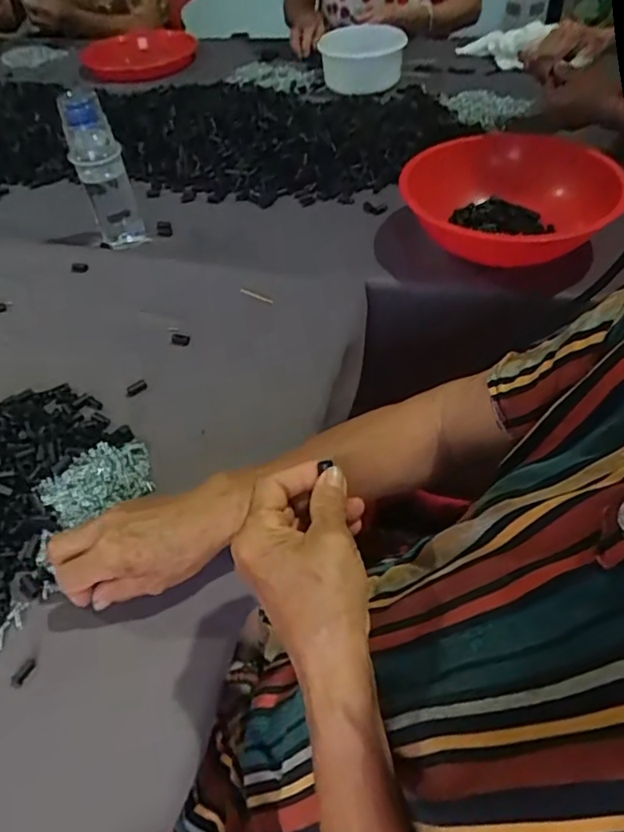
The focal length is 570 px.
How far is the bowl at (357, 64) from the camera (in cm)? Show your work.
Edge pixels: (317, 45), (406, 45)
Physical size ≈ 15.6 cm
Apparent size = 406 − 317 = 89 px
Distance = focal length × physical size / apparent size = 570 × 15.6 / 89 = 99.9 cm
